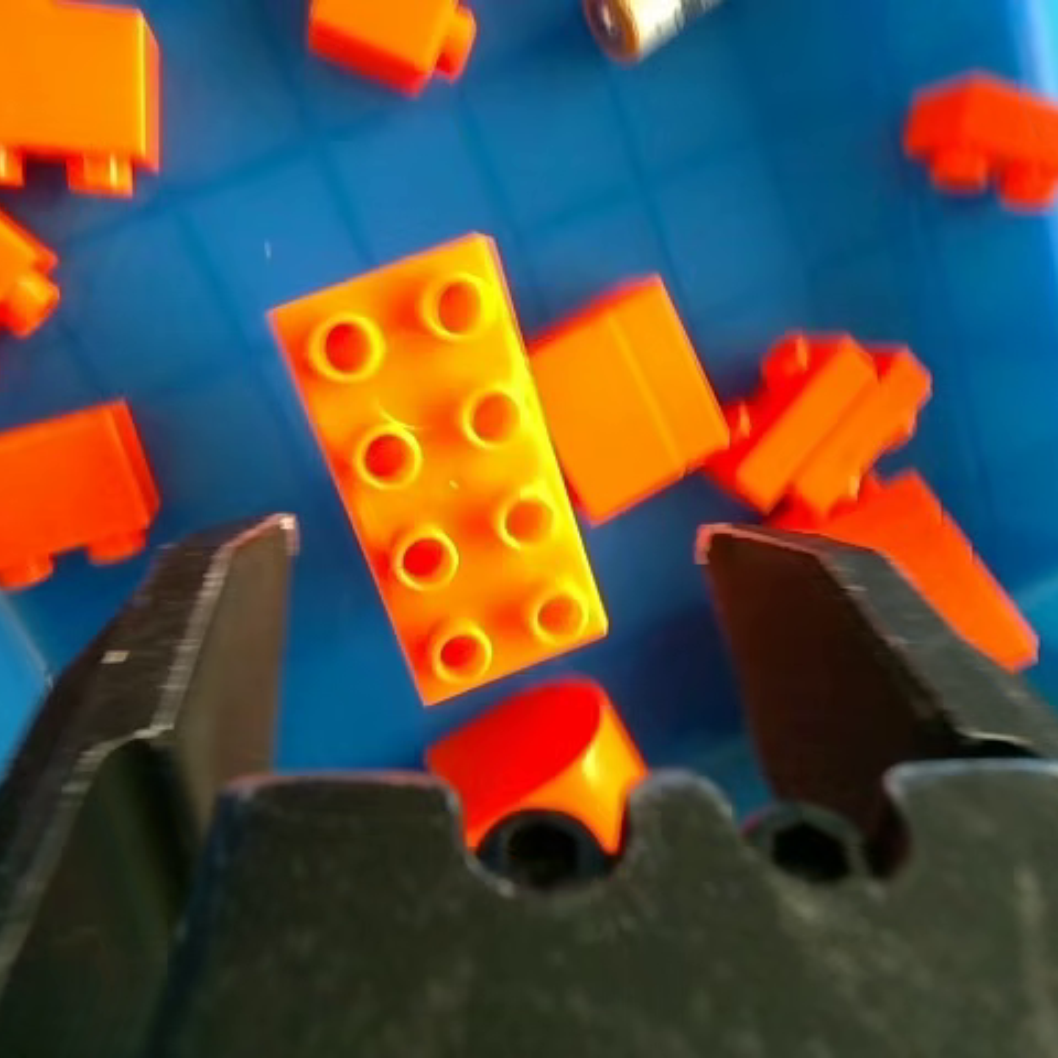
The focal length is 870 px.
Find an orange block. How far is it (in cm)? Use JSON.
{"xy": [408, 362], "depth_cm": 11.1}
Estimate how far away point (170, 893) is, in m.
0.069
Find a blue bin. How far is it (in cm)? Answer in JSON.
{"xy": [730, 166], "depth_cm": 16.1}
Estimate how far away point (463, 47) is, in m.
0.138
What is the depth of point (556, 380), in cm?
14.3
